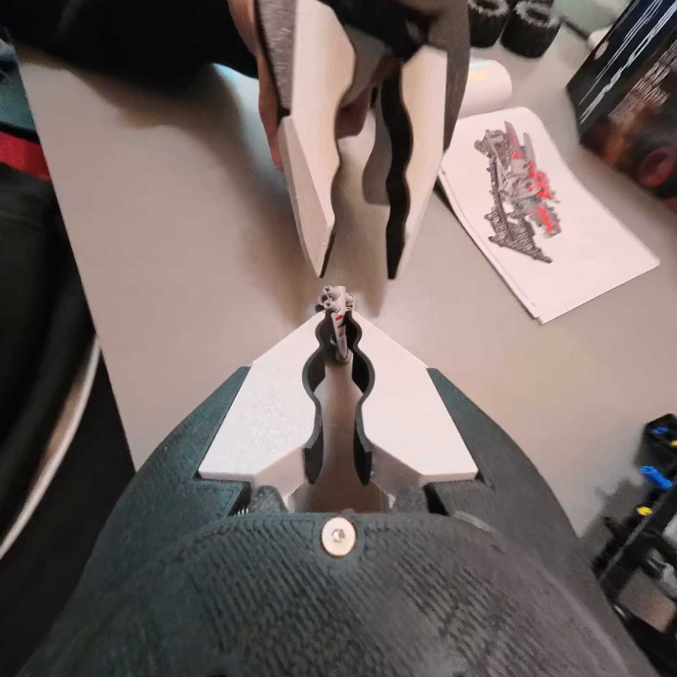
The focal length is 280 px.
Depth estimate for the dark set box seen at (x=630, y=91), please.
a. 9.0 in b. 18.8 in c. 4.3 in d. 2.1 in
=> a. 9.0 in
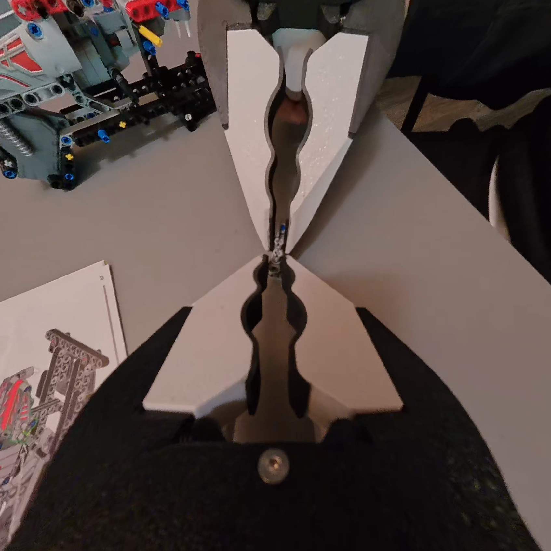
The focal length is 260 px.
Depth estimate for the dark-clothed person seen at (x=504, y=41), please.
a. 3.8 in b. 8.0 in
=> b. 8.0 in
